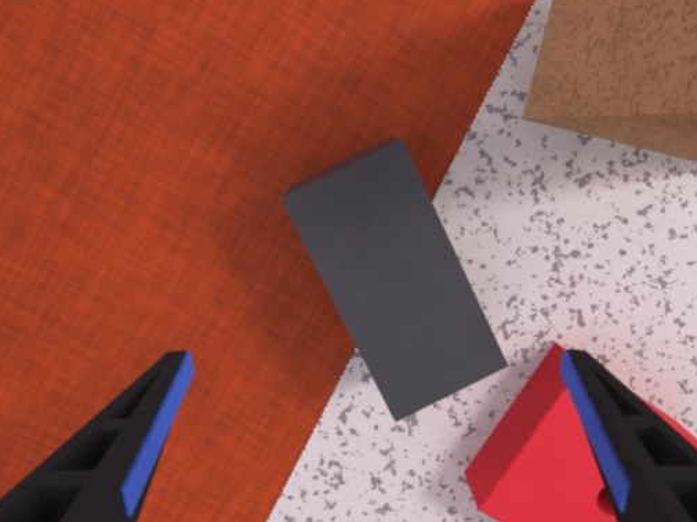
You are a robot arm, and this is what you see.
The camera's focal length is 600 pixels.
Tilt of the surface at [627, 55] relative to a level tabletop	90°
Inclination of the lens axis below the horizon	77°
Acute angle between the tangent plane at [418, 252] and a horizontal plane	0°
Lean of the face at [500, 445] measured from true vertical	0°
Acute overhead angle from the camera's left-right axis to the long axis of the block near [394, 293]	64°
